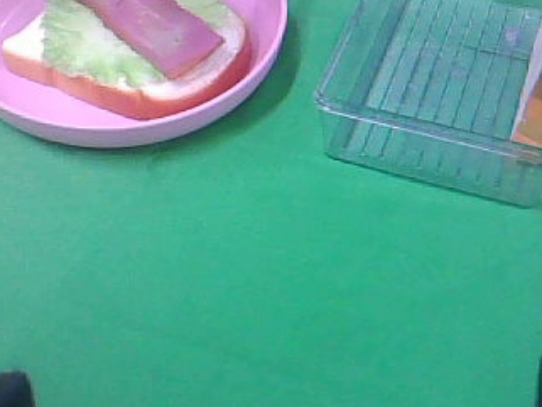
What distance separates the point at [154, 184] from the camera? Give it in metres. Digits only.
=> 0.463
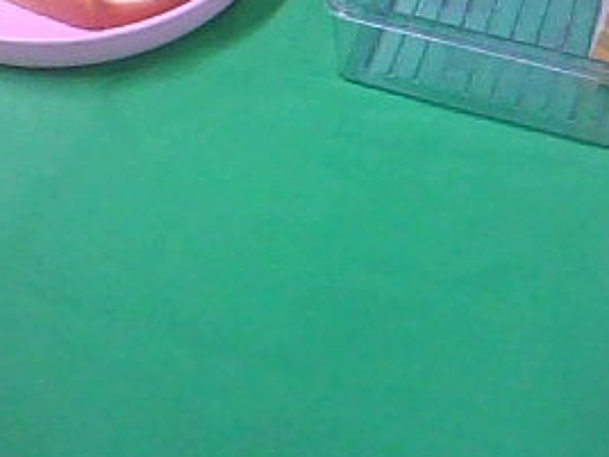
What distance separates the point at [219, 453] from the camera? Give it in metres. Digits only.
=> 0.378
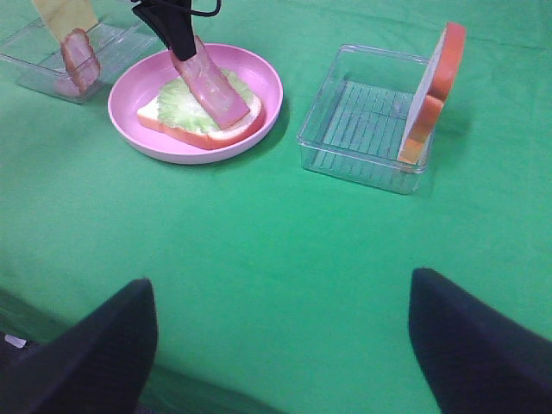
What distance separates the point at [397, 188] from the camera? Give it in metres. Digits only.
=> 0.451
